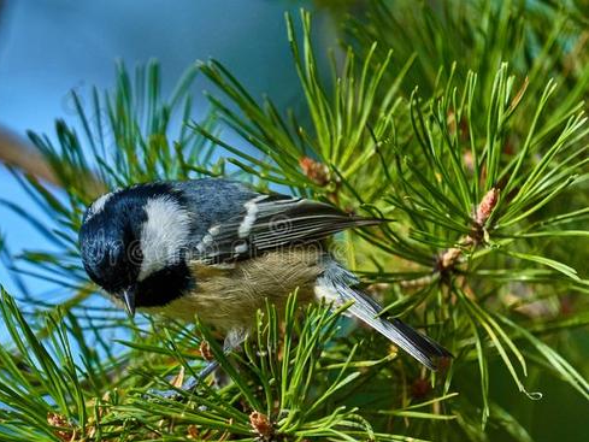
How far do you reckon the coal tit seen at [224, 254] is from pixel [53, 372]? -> Close to 8.9 cm.
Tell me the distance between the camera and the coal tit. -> 36.1 cm from the camera.
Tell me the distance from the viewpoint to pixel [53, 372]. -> It's 28.3 cm away.
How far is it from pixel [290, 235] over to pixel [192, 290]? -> ~3.0 cm
